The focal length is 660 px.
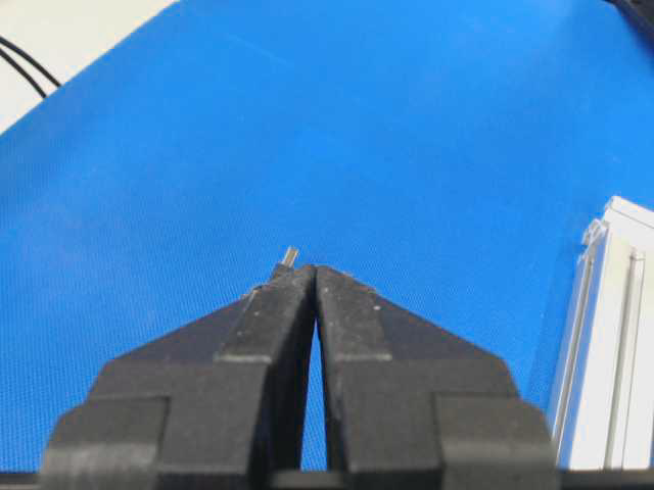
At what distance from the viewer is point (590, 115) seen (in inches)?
15.14

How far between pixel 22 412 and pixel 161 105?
15.9 centimetres

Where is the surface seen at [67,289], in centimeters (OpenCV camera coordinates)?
(-9.3, 1.3, 24.3)

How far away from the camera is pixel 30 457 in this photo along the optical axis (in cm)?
20.4

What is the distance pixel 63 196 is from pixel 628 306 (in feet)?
0.753

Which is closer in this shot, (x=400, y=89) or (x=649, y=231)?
(x=649, y=231)

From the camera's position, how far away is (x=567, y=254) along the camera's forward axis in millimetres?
308

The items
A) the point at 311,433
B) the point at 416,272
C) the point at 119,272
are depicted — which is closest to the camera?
the point at 311,433

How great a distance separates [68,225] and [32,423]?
82 mm

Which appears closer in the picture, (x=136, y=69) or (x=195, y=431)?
(x=195, y=431)

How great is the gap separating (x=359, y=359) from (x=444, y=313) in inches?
7.69

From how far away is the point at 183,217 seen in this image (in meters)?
0.274

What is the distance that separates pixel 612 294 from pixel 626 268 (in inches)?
0.67

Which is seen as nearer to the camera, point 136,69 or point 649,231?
point 649,231

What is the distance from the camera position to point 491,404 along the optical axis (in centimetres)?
7.2

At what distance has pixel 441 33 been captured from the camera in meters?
0.407

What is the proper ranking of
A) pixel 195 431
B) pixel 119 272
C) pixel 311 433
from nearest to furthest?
pixel 195 431, pixel 311 433, pixel 119 272

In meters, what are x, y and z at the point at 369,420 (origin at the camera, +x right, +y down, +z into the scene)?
(0.005, 0.018, 0.070)

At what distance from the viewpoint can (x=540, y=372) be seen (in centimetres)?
26.3

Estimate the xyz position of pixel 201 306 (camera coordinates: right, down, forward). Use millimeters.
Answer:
(-45, 20, 250)

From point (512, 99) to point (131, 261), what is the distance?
237 millimetres

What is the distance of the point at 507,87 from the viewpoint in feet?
1.262

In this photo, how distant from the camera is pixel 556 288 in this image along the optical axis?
0.963ft
